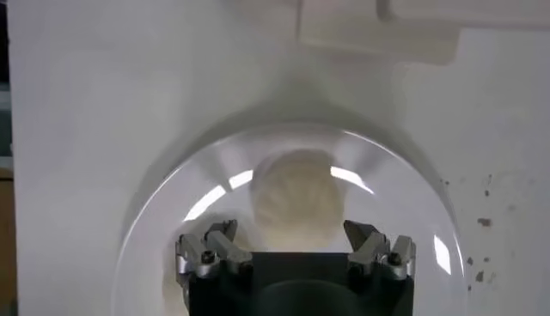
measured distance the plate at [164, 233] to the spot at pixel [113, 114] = 116mm
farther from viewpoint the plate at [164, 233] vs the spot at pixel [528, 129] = the spot at pixel [528, 129]
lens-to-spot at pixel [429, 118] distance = 274mm
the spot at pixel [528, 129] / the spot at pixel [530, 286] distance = 161mm
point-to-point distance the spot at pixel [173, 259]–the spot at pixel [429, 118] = 273mm
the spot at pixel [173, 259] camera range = 252mm
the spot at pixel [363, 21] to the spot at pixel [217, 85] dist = 148mm
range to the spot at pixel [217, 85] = 259mm
